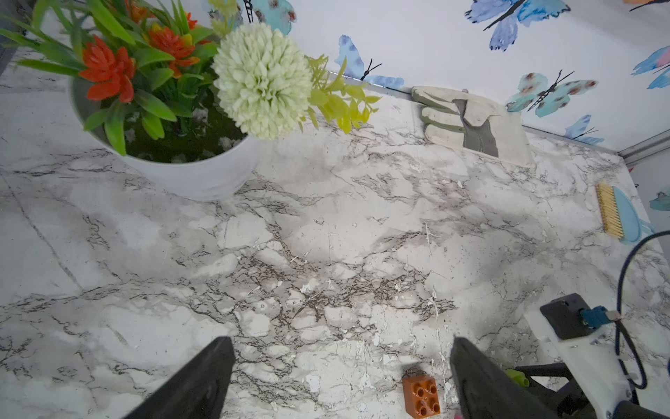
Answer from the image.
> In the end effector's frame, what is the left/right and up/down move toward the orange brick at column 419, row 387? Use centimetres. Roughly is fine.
9 centimetres right / 19 centimetres down
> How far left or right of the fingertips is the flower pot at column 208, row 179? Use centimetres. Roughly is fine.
11 centimetres left
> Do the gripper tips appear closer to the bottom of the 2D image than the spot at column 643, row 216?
yes
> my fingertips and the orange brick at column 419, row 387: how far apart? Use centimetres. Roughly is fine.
22 centimetres
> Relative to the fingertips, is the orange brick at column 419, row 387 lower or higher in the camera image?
lower
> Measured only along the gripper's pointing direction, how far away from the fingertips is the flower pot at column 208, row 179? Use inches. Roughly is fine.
5 inches
